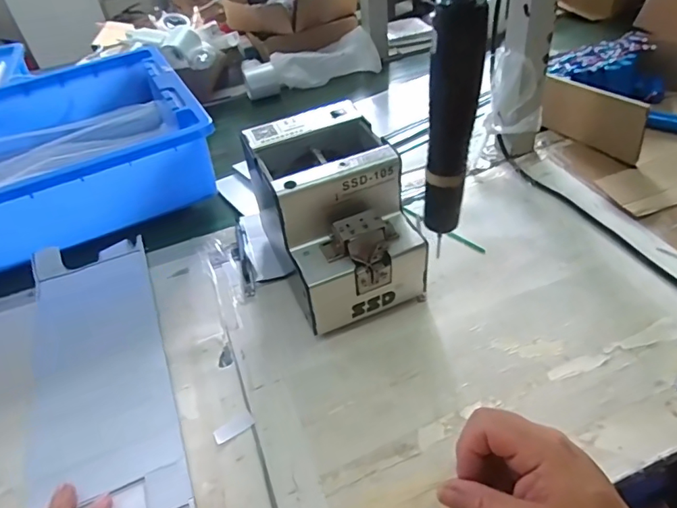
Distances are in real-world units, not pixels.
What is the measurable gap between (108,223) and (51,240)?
66 millimetres

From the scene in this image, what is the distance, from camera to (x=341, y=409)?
438mm

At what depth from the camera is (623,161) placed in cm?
65.1

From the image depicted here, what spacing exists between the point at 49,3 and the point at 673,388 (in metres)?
2.759

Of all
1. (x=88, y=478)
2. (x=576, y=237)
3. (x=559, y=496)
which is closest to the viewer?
(x=559, y=496)

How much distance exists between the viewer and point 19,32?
2245mm

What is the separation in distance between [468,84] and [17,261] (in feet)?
1.788

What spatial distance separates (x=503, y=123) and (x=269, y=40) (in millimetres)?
521

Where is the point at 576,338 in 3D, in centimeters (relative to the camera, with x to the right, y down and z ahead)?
(22.7, 8.0, 47.0)

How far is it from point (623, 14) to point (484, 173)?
0.661 m

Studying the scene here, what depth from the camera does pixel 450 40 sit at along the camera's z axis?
13.57 inches

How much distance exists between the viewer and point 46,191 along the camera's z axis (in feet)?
1.851

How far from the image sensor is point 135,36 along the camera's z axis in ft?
3.032

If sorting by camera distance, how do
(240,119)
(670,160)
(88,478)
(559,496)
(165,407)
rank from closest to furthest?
(559,496), (88,478), (165,407), (670,160), (240,119)

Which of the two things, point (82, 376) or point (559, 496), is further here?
point (82, 376)

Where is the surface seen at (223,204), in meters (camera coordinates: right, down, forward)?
(-0.159, -0.069, 0.688)

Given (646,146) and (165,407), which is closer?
(165,407)

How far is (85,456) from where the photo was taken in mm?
432

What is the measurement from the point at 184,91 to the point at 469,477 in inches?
24.37

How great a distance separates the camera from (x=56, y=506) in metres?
0.390

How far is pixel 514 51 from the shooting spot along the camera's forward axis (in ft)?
2.002

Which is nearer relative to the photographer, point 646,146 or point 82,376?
point 82,376

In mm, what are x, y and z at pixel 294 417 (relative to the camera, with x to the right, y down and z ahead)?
(-38, 145, 437)
